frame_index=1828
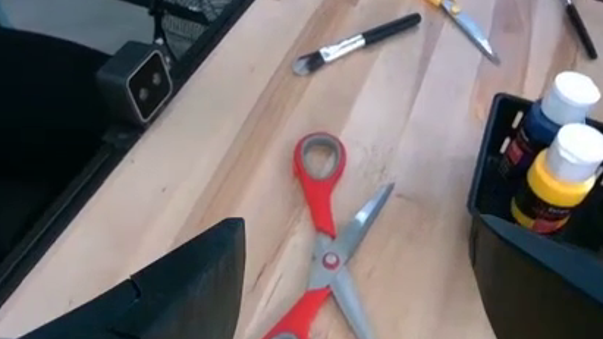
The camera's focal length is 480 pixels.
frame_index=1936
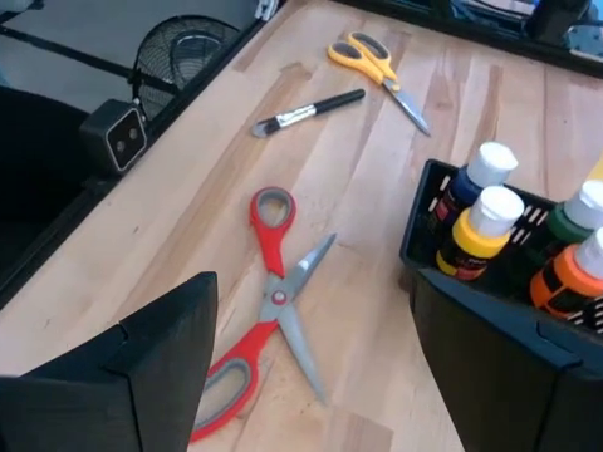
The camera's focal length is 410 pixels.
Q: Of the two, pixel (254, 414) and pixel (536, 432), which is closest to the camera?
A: Pixel (536, 432)
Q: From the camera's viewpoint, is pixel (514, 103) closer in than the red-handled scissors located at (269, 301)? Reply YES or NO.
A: NO
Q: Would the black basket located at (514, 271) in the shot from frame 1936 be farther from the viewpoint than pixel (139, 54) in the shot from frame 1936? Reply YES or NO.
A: NO
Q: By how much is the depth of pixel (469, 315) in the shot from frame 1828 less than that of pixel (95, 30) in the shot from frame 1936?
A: 1.683 m
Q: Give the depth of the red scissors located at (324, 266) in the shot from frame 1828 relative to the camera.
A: Approximately 0.304 m
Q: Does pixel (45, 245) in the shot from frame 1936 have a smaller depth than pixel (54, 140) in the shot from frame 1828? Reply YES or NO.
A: YES
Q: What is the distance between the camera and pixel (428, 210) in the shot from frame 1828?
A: Approximately 0.336 m
